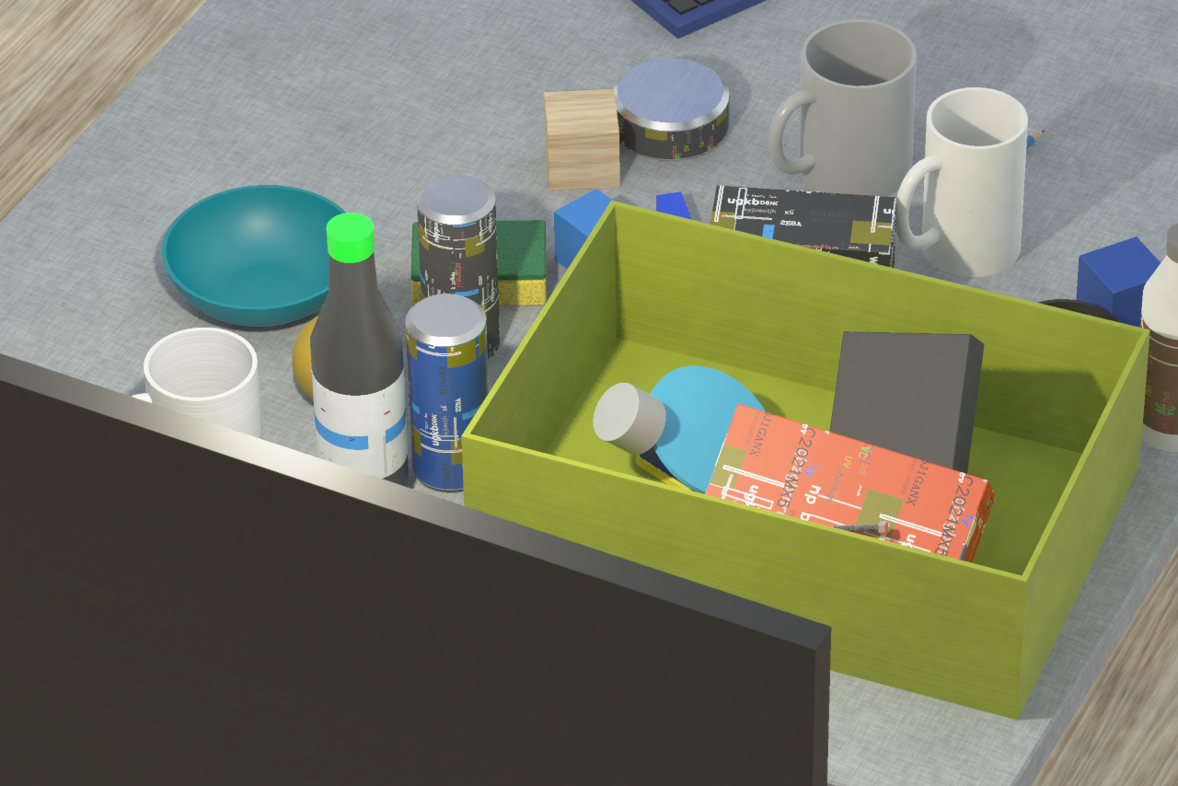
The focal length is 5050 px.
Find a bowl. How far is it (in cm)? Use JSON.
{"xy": [252, 254], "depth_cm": 356.4}
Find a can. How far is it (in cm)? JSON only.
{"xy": [671, 109], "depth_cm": 363.6}
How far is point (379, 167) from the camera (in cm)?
364.6
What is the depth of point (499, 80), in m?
3.723
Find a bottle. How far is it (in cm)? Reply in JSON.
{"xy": [358, 362], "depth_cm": 326.1}
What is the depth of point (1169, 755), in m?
4.061
